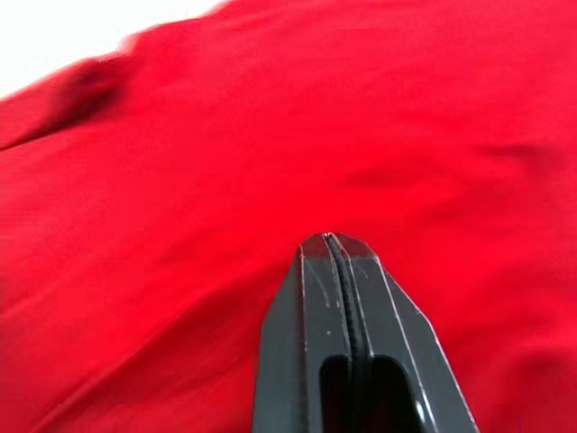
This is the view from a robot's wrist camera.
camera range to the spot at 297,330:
6 cm.
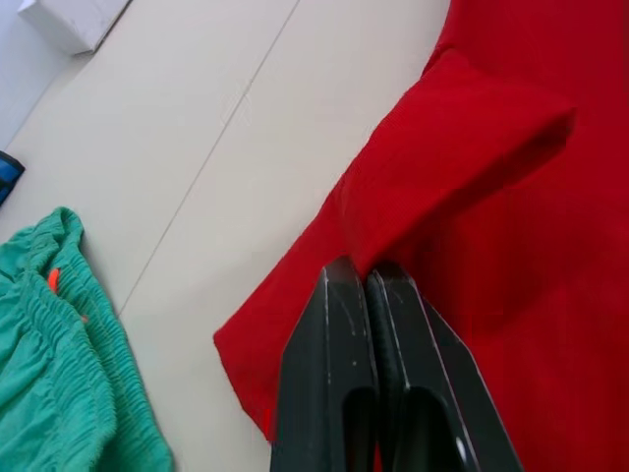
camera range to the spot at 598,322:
9 cm.
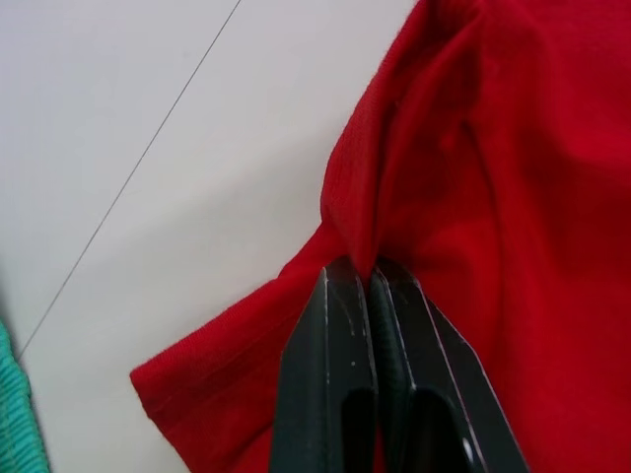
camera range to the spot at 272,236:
13 cm.
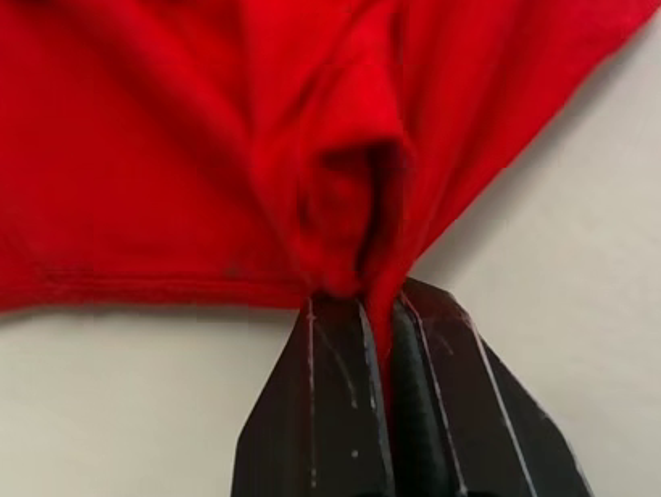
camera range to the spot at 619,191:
12 cm.
